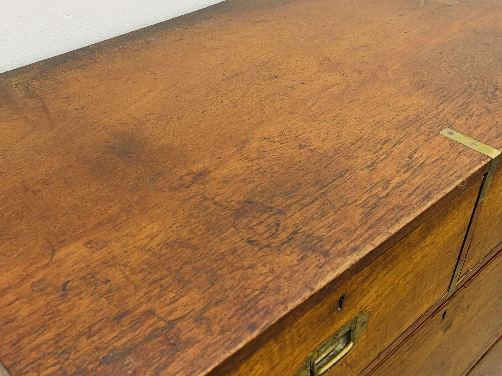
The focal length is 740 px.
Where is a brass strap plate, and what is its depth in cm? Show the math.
Pixel: (470, 143)
Opposite edges: (442, 129), (499, 155)
Size in pixels = √((499 − 442)² + (155 − 129)²) = 63 px
Physical size ≈ 6.3 cm
Distance from the camera = focal length × physical size ÷ size in pixels = 740 × 6.3 ÷ 63 = 74.0 cm
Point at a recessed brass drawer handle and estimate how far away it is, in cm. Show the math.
Pixel: (334, 347)
Opposite edges: (295, 375), (370, 315)
Size in pixels = √((370 − 295)² + (375 − 315)²) = 96 px
Physical size ≈ 9.0 cm
Distance from the camera = focal length × physical size ÷ size in pixels = 740 × 9.0 ÷ 96 = 69.4 cm
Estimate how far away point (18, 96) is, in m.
0.833
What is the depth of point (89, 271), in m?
0.609
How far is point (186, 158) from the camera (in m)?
0.729
